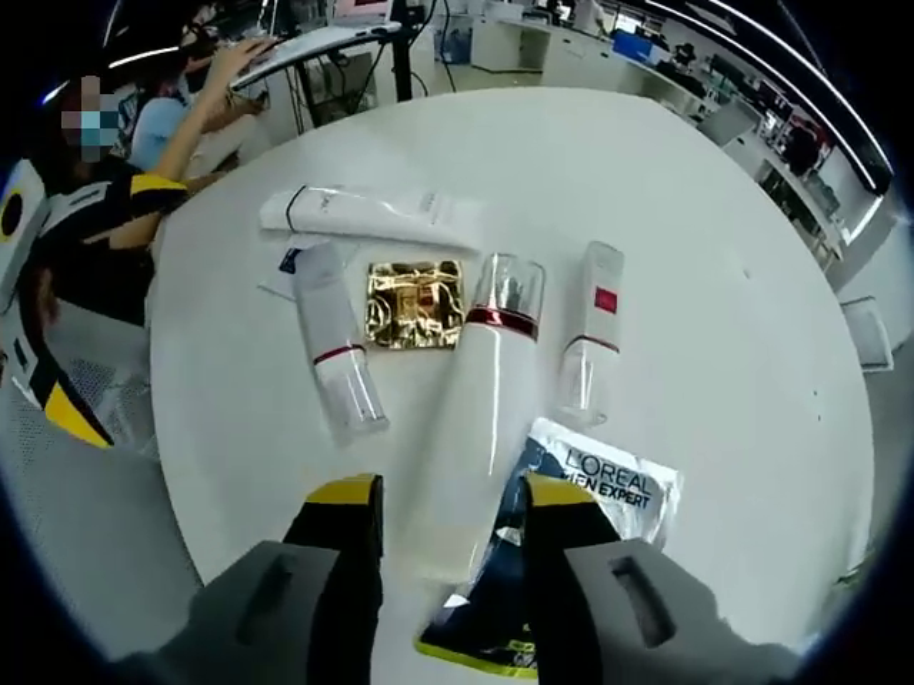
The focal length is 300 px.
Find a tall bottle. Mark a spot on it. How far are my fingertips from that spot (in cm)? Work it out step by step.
Where the fingertips would meet: pixel (477, 466), depth ~ 12.8 cm
Tall bottle: pixel (490, 403), depth ~ 12.8 cm
Forward = object depth - fingertip depth = 12.8 - 12.8 = 0.0 cm
Right of the fingertips ~ 0.5 cm
Down from the fingertips ~ -2.9 cm
Distance = sqrt(forward**2 + right**2 + down**2) = sqrt(0.0**2 + 0.5**2 + (-2.9)**2) = 2.9 cm
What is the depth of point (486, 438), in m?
0.122
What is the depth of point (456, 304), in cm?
19.3
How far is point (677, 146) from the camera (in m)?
0.367
